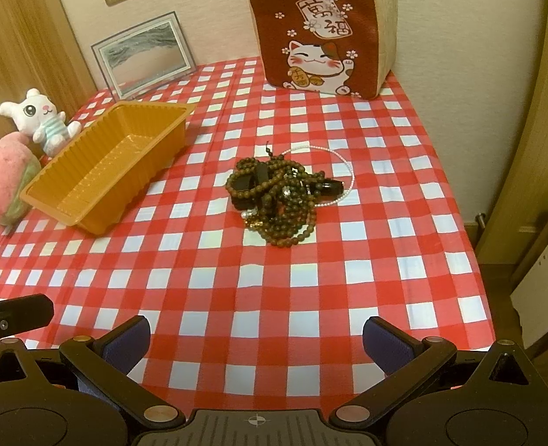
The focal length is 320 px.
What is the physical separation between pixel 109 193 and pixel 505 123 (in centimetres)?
107.8

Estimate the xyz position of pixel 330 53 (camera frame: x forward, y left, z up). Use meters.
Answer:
(0.517, -0.102, 0.298)

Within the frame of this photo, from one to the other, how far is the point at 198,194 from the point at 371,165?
24.1 cm

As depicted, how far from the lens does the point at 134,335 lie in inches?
4.22

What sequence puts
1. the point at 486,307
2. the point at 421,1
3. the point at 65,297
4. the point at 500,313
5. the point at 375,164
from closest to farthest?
the point at 486,307 < the point at 65,297 < the point at 375,164 < the point at 421,1 < the point at 500,313

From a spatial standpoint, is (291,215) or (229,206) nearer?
(291,215)

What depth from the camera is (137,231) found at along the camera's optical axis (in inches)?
16.35

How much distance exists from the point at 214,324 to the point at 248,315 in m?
0.035

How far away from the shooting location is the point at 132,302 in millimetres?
336

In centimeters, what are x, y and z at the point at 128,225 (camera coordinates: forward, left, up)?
(42.6, 20.3, -0.2)

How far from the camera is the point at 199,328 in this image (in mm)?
305

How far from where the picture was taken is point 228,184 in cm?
39.9

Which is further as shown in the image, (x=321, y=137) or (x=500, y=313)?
(x=500, y=313)

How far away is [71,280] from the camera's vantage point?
369 millimetres

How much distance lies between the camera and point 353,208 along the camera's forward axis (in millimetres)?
385

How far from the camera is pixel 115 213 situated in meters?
0.433

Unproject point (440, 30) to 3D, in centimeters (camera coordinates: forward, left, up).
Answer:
(65.7, -43.1, 49.8)

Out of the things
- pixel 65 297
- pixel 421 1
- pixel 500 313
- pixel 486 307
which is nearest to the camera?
pixel 486 307

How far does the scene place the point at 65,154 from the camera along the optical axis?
1.619 feet

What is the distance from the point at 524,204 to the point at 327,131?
0.818 meters

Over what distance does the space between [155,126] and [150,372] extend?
43.3 centimetres

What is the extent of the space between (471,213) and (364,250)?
1.037 metres

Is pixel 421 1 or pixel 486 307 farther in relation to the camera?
pixel 421 1
